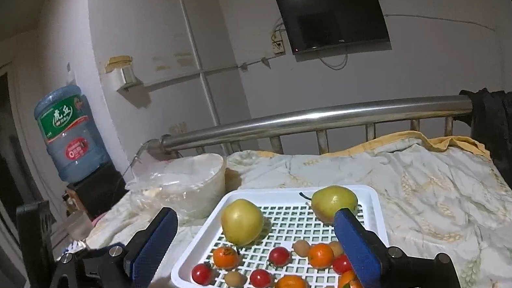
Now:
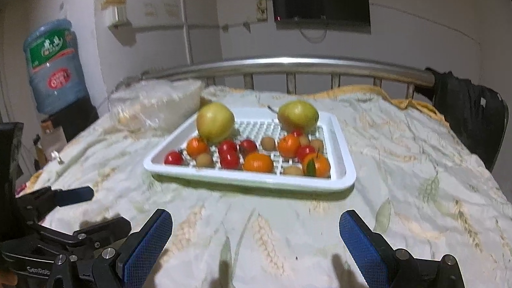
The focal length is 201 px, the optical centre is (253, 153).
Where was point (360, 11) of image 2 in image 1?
[377, 26]
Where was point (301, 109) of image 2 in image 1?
[337, 199]
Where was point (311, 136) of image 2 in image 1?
hidden
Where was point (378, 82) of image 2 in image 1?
[415, 123]
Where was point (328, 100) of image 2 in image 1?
[365, 154]
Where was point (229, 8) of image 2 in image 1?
[244, 46]
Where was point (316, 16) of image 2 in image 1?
[334, 41]
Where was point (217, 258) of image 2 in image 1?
out of view
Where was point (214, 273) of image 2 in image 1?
out of view
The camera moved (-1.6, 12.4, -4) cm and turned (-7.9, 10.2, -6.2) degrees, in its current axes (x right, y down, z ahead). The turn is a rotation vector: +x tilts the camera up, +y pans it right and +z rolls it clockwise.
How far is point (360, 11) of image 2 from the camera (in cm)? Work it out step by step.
In image 1: (377, 26)
Lens distortion: too large to triangulate
Depth by eye ≈ 104.8 cm
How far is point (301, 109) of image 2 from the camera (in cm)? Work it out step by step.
In image 1: (337, 199)
Lens distortion: too large to triangulate
Depth by eye ≈ 35.3 cm
